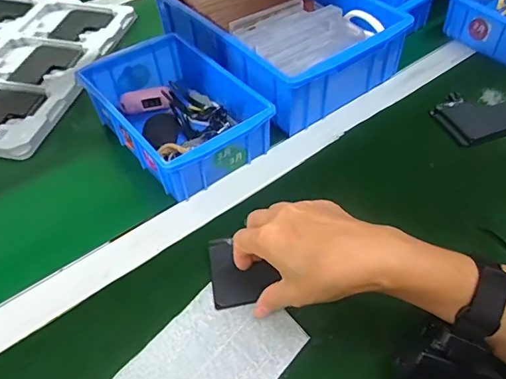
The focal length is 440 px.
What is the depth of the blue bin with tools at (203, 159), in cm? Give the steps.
Edge pixels: (120, 49), (233, 171)
Real span ≈ 19.0 cm
Span in pixels = sqrt((233 - 120)^2 + (171 - 49)^2) = 166 px
Distance from the camera = focal length * real span / span in pixels = 440 * 19.0 / 166 = 50.4 cm
